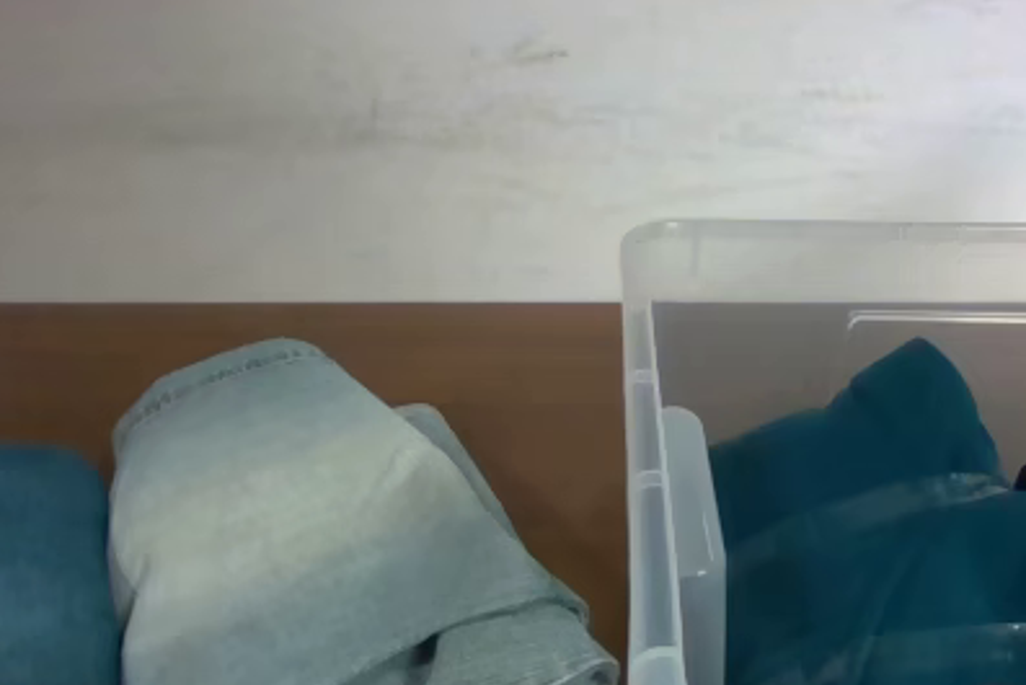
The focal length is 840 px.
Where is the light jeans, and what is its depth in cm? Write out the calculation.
Position in the image: (373, 673)
Edges: (125, 647), (565, 587)
Span in pixels = √((565 - 125)² + (647 - 587)²) = 444 px
Physical span ≈ 15.0 cm
Depth = focal length × physical span / span in pixels = 840 × 15.0 / 444 = 28.4 cm
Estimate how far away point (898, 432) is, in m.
0.309
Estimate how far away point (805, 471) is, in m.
0.312
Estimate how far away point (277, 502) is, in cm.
33.3
